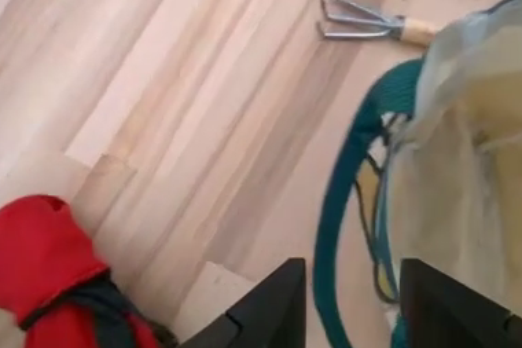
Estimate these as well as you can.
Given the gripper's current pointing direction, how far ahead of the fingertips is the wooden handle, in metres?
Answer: 0.256 m
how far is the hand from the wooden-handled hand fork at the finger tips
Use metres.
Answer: 0.271 m
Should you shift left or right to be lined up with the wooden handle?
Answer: right
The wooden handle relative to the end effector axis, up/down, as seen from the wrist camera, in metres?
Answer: up by 0.064 m
